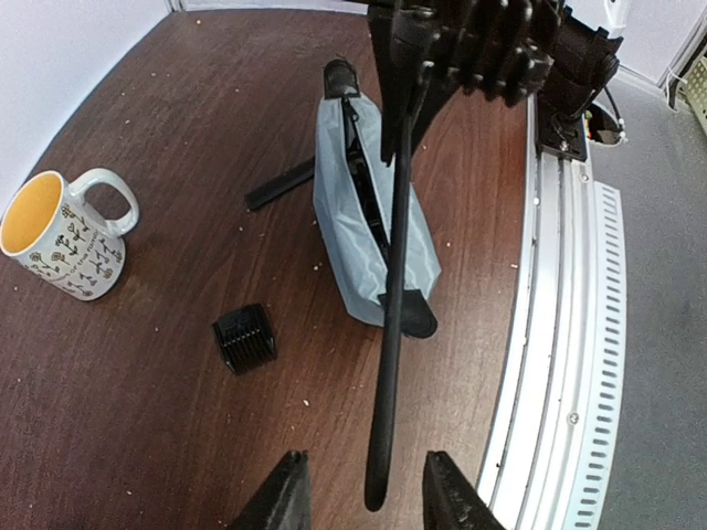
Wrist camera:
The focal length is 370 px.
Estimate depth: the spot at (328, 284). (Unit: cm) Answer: 33.5 cm
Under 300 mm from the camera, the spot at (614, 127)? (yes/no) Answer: No
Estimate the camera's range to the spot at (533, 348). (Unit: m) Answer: 0.310 m
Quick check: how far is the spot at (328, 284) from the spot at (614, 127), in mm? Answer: 463 mm
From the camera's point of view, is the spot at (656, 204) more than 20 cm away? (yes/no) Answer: Yes
